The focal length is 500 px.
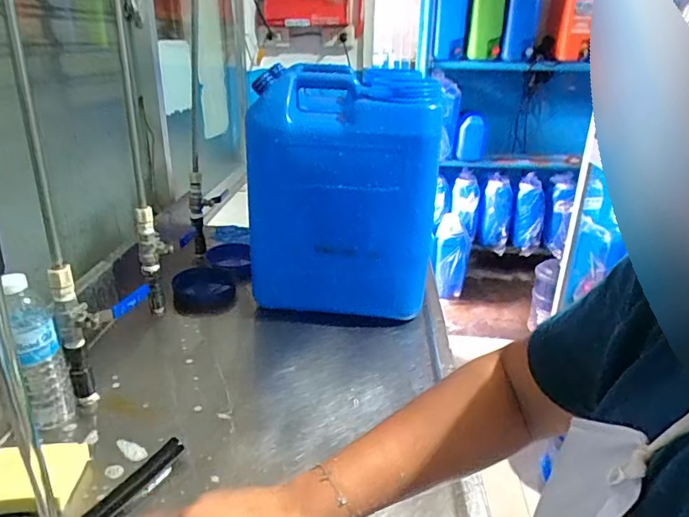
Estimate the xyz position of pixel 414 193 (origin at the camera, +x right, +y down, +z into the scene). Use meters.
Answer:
(0.116, -0.108, 0.823)

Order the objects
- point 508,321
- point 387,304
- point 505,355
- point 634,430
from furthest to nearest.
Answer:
point 508,321 > point 387,304 > point 505,355 > point 634,430

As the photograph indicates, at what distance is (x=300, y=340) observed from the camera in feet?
2.80

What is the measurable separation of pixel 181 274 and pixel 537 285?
6.357 feet

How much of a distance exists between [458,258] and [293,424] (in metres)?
2.29

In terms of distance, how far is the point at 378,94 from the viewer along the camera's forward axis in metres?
0.80

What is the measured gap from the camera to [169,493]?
1.835 feet

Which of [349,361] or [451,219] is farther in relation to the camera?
[451,219]

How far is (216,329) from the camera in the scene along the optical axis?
0.87m

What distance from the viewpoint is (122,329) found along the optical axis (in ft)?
2.74

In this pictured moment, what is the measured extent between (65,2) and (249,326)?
970mm

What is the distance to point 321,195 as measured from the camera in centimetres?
79.2

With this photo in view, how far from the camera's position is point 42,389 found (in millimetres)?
628

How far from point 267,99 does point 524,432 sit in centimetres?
61.0

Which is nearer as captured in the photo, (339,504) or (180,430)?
(339,504)

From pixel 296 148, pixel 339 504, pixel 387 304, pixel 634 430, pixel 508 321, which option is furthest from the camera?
pixel 508 321

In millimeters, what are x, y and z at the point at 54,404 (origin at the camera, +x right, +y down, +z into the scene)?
(-375, 188, 642)

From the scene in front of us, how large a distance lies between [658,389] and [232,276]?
0.91m

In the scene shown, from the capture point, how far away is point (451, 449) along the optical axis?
39.1 centimetres

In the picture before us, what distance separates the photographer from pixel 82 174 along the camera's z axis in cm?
94.5

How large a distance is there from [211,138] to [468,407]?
129.1cm

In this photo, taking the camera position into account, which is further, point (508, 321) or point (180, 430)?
point (508, 321)

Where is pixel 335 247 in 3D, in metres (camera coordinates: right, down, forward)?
(-0.016, -0.019, 0.846)
